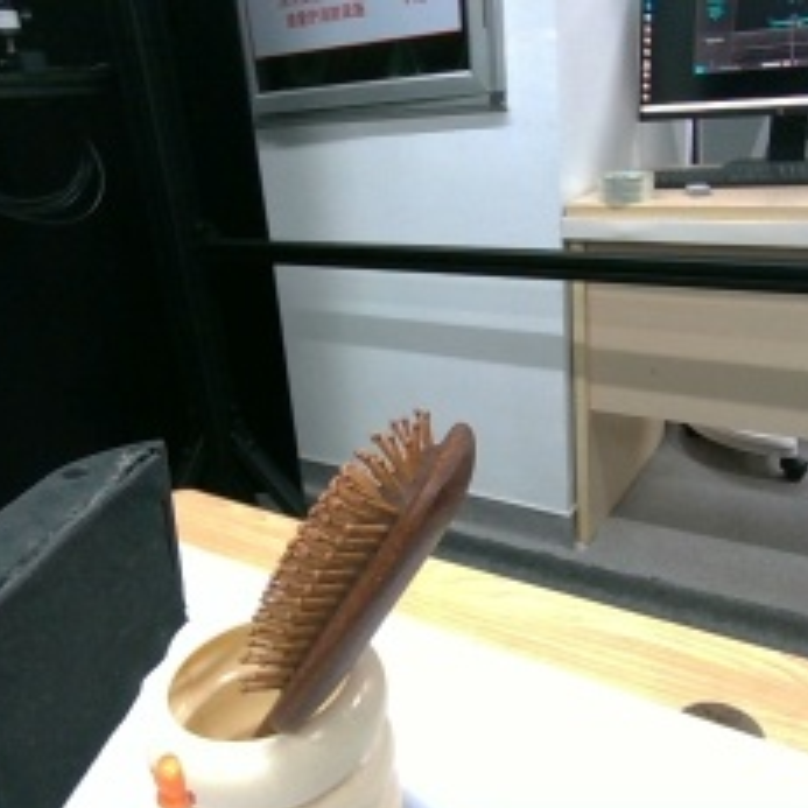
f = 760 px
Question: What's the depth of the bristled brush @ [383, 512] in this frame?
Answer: About 24.6 cm from the camera.

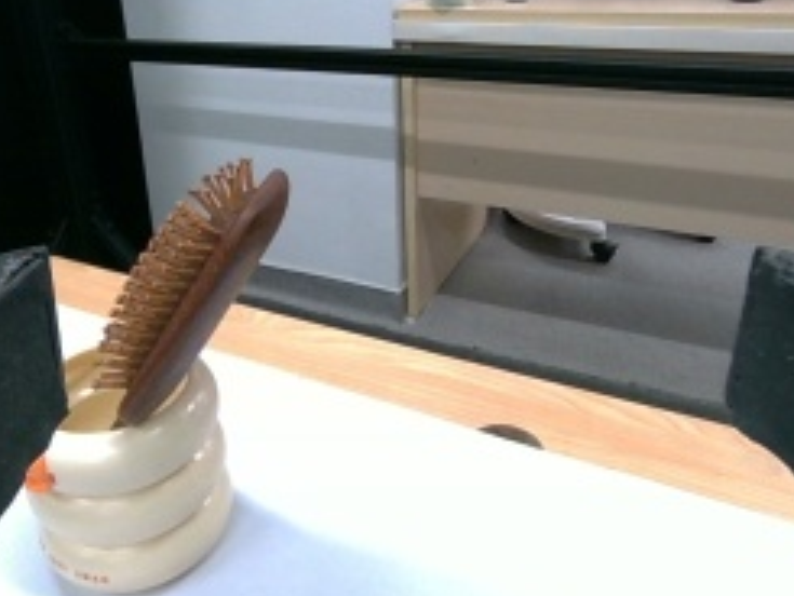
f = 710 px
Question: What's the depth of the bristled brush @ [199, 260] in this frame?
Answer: About 28.2 cm from the camera.

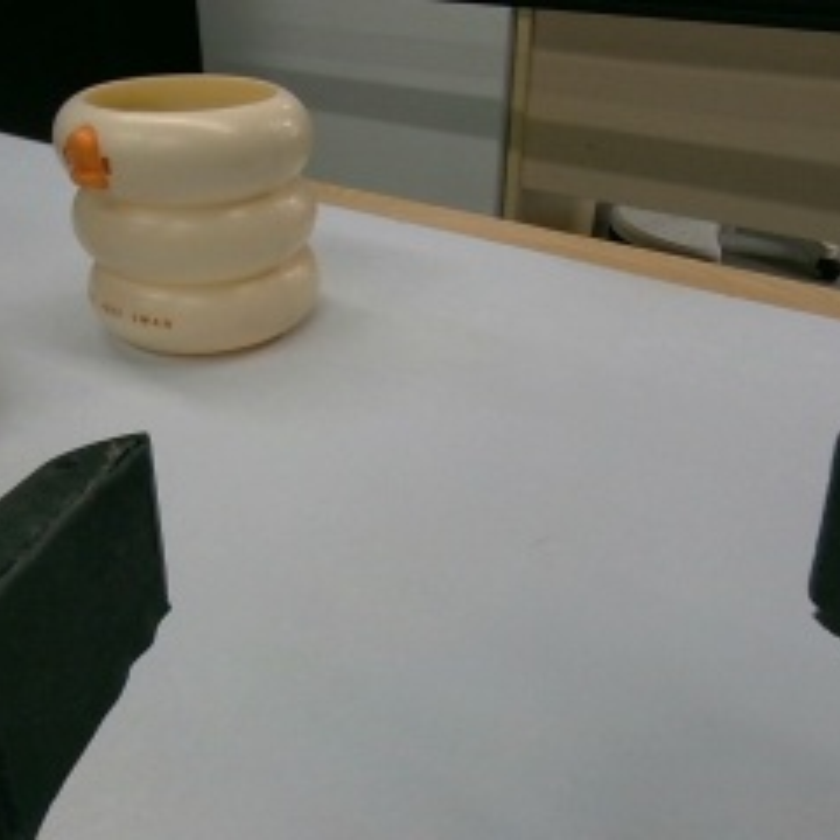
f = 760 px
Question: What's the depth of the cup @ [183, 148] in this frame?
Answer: About 27.5 cm from the camera.

